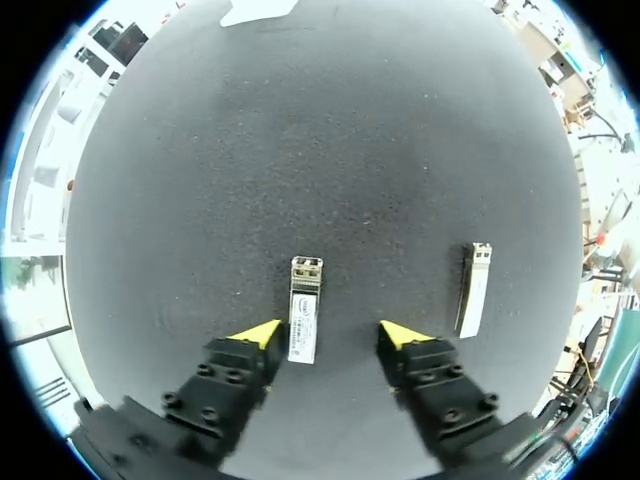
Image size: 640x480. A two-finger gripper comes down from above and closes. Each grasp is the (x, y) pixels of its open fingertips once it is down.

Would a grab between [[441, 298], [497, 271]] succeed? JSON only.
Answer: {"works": true}

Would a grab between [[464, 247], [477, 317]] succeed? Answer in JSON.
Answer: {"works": false, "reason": "finger_hits_object"}

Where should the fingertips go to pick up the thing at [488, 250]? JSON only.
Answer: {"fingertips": [[451, 283], [488, 294]]}

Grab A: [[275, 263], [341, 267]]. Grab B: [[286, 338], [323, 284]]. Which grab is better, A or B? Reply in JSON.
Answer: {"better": "A", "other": "too_narrow"}

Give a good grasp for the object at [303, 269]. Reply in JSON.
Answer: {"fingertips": [[269, 309], [339, 316]]}

